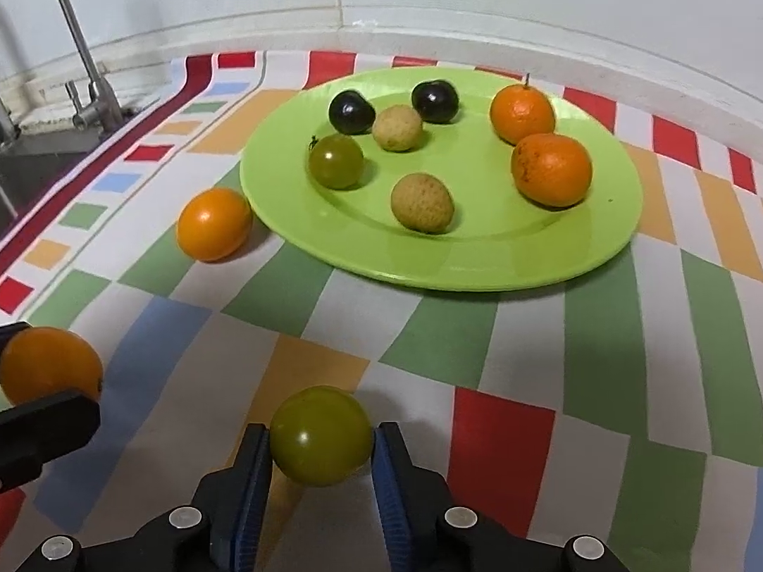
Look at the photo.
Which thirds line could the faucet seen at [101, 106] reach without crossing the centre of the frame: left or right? left
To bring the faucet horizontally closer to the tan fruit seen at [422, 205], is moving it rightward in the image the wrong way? no
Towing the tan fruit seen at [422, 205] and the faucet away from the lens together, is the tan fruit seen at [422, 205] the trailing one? yes
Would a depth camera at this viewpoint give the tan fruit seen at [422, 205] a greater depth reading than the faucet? no
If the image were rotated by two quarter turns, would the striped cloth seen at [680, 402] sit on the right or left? left
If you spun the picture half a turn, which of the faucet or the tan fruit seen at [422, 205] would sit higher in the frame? the tan fruit
